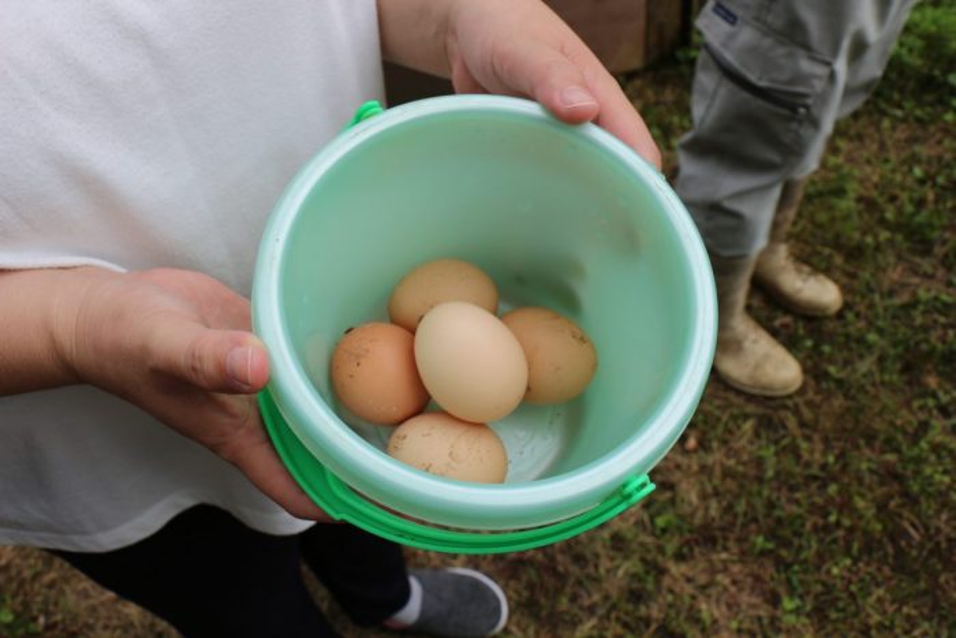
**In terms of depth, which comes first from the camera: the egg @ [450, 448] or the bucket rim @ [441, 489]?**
The bucket rim is nearer the lens.

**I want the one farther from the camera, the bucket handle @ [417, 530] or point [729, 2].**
Point [729, 2], by depth.

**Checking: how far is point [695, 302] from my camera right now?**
50.4 cm, roughly.

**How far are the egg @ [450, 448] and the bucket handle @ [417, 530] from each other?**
I get 5.2 cm.

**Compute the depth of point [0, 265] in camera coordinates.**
Roughly 49.1 cm.

